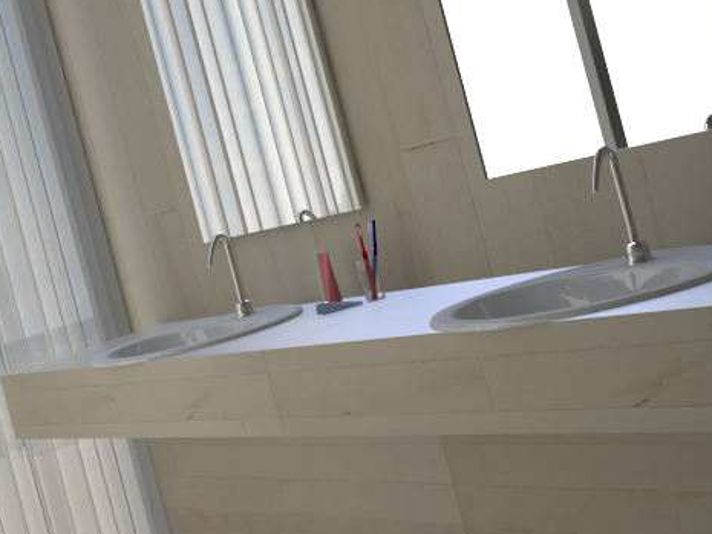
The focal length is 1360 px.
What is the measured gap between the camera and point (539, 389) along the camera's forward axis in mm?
2162

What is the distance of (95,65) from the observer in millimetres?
3871

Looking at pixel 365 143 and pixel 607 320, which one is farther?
pixel 365 143

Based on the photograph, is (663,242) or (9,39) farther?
(9,39)

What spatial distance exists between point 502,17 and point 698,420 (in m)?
1.07

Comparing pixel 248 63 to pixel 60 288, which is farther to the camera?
pixel 60 288

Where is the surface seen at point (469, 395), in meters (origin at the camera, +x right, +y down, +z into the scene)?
(0.18, 0.21, 2.28)

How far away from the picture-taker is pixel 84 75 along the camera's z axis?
393cm

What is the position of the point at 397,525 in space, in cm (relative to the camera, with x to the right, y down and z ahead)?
(9, 59, 314)

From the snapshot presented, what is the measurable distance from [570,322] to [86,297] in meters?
2.11

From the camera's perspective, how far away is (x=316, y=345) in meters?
2.55

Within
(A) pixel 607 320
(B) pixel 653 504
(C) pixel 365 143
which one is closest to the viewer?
(A) pixel 607 320

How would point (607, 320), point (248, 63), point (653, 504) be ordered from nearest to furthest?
point (607, 320), point (653, 504), point (248, 63)

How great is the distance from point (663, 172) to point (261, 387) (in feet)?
2.88

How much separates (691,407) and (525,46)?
38.8 inches

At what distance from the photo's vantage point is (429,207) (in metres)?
3.01

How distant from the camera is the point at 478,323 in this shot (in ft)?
7.22

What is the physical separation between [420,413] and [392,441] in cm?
72

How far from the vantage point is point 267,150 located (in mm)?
3341

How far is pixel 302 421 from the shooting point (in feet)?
8.67

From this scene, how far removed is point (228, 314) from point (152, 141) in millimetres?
590

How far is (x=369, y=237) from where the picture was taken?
3.18m

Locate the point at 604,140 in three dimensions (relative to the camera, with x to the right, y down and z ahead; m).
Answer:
(0.47, -0.24, 2.62)
